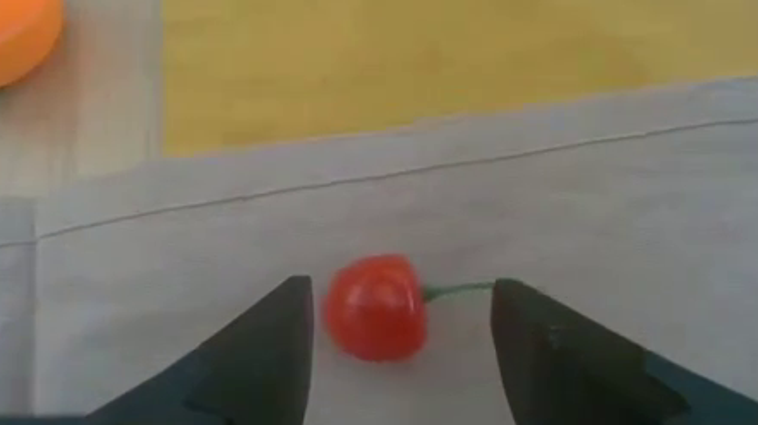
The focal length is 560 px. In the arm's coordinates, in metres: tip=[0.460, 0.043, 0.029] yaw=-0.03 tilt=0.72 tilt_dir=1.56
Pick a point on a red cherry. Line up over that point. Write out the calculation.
Red cherry: at (376, 311)
Going straight down, the gripper lands at: (403, 329)
Error right in the image ≈ -0.006 m
Error up in the image ≈ 0.004 m
Image right, in the arm's axes = (cos(yaw), sin(yaw)) = (cos(-0.03), sin(-0.03)) = (1.000, -0.030)
Image up, in the arm's axes = (-sin(yaw), cos(yaw)) = (0.030, 1.000)
Move = error right × image right + error up × image up = -0.006 × (1.000, -0.030) + 0.004 × (0.030, 1.000) = (-0.006, 0.004) m
Target = tip + move = (0.460, 0.043) + (-0.006, 0.004) = (0.454, 0.047) m
Length of the move = √((-0.006)² + 0.004²) = 0.007 m
Lined up before moving (within 0.02 m)? 0.007 < 0.02, so yes
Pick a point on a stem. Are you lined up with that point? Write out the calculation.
Stem: at (445, 288)
Going straight down, the gripper lands at: (403, 329)
Error right in the image ≈ 0.013 m
Error up in the image ≈ 0.013 m
Image right, in the arm's axes = (cos(yaw), sin(yaw)) = (cos(-0.03), sin(-0.03)) = (1.000, -0.030)
Image up, in the arm's axes = (-sin(yaw), cos(yaw)) = (0.030, 1.000)
Move = error right × image right + error up × image up = 0.013 × (1.000, -0.030) + 0.013 × (0.030, 1.000) = (0.013, 0.013) m
Target = tip + move = (0.460, 0.043) + (0.013, 0.013) = (0.473, 0.056) m
Length of the move = √(0.013² + 0.013²) = 0.018 m
Lined up (within 0.02 m)? 0.018 < 0.02, so yes
